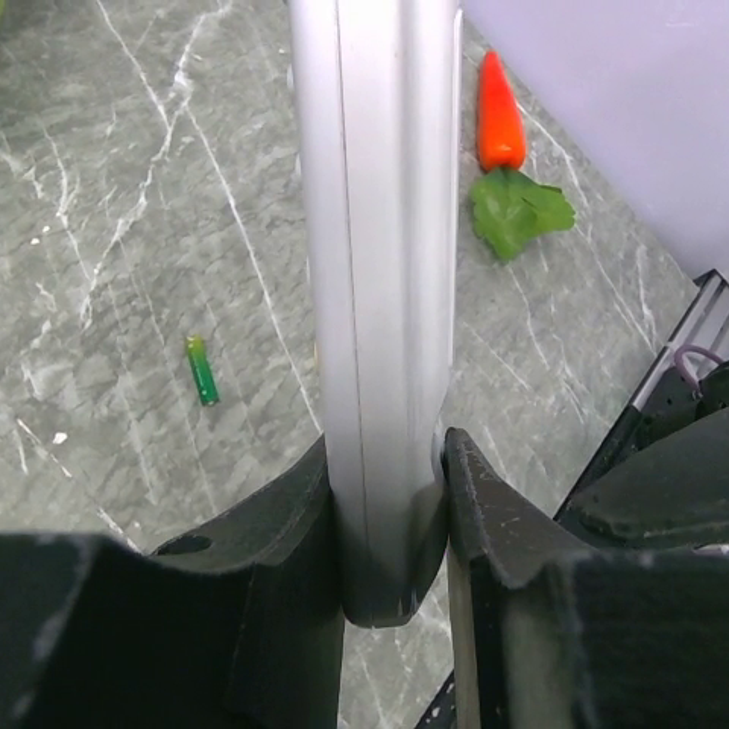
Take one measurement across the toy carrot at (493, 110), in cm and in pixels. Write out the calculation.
True span ≈ 3.7 cm
Endpoints: (478, 111), (516, 109)
Apparent span = √((516 − 478)² + (111 − 109)²) = 38 px
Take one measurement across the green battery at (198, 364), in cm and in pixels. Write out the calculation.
True span ≈ 4.4 cm
Endpoints: (191, 336), (210, 404)
Apparent span = √((210 − 191)² + (404 − 336)²) = 71 px
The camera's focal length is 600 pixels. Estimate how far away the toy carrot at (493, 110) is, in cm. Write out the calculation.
Distance = focal length × true span ÷ apparent span = 600 × 3.7 ÷ 38 = 58.4 cm
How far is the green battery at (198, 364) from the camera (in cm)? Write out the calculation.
Distance = focal length × true span ÷ apparent span = 600 × 4.4 ÷ 71 = 37.2 cm
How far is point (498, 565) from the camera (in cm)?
6.7
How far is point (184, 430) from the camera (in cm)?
34.5
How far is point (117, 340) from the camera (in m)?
0.346
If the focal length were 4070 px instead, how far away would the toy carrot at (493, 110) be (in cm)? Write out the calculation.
Distance = focal length × true span ÷ apparent span = 4070 × 3.7 ÷ 38 = 396.3 cm
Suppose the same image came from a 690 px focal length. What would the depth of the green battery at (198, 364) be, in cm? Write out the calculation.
Distance = focal length × true span ÷ apparent span = 690 × 4.4 ÷ 71 = 42.8 cm
